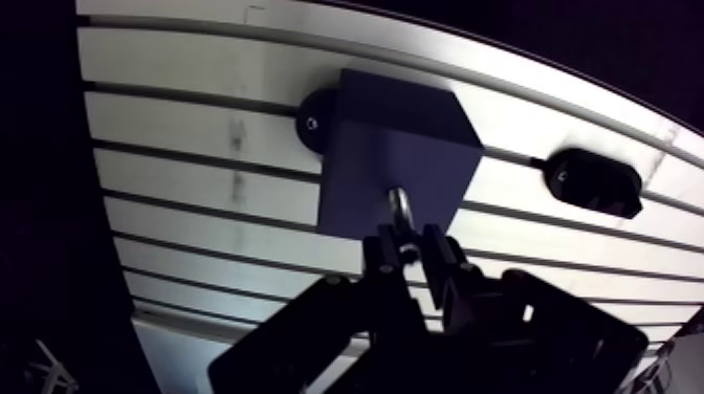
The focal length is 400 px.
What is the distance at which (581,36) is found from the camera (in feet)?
0.702

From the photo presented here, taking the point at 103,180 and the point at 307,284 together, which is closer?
the point at 103,180

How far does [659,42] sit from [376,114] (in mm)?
228

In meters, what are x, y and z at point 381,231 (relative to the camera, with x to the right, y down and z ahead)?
(0.019, 0.013, 0.169)

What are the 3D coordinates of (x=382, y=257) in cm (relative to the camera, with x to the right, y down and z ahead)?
(1.7, 2.1, 14.8)

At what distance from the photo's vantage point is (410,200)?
0.697ft

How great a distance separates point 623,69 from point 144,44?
0.333m

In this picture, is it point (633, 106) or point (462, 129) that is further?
point (633, 106)

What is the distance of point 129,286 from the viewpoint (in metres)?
0.388

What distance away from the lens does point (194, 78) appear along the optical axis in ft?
0.797

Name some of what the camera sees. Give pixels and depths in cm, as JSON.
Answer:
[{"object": "block", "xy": [393, 148], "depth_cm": 19.3}, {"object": "bolt", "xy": [400, 205], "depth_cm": 19.5}]

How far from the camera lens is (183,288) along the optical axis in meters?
0.382

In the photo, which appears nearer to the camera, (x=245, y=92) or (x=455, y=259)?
(x=455, y=259)

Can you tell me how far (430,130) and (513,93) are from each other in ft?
0.322

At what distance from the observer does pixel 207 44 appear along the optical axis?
0.750ft

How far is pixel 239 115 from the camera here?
0.857 ft

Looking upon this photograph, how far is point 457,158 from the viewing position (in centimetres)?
19.6

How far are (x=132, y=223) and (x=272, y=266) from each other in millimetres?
135
